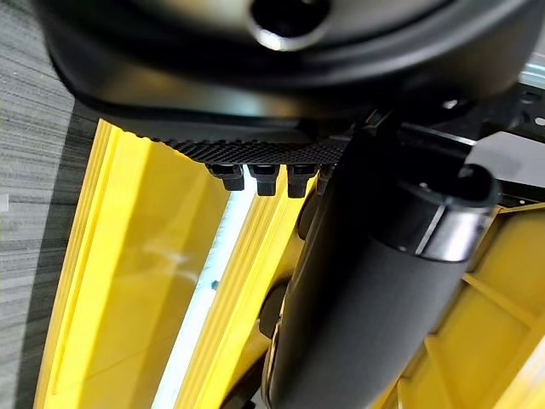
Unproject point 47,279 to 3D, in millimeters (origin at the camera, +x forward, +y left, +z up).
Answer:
(728, 671, -175)

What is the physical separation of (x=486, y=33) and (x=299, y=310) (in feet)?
0.257

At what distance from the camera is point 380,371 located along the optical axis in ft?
0.258

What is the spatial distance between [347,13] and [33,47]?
2.455 feet

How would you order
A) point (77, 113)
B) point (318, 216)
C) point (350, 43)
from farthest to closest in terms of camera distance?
point (77, 113) > point (318, 216) > point (350, 43)

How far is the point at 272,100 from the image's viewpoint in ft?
0.181

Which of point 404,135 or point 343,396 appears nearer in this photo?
point 404,135

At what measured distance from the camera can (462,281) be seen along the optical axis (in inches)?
22.51

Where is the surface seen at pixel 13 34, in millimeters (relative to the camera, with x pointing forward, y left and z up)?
(464, 510, 342)

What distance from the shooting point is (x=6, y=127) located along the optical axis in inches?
20.49

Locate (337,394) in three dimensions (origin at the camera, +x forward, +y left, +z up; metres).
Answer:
(0.080, -0.016, -0.054)

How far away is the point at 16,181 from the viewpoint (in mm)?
577

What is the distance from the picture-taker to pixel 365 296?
69 millimetres

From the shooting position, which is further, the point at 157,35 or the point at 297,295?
the point at 297,295

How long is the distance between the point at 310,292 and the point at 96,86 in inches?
2.90

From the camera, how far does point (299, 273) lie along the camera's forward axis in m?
0.084

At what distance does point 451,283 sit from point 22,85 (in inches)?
30.73

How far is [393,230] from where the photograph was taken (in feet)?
0.190

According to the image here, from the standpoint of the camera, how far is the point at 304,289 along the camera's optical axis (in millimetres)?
80

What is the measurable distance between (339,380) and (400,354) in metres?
0.020

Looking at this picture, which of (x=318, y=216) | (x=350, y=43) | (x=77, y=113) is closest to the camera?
(x=350, y=43)
